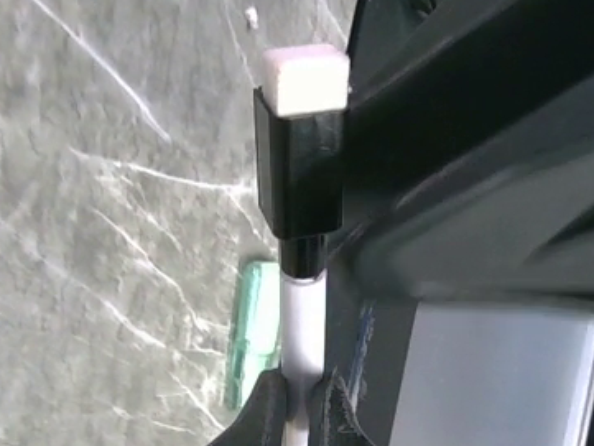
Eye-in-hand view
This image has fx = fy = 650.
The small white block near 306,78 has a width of 1.3 cm.
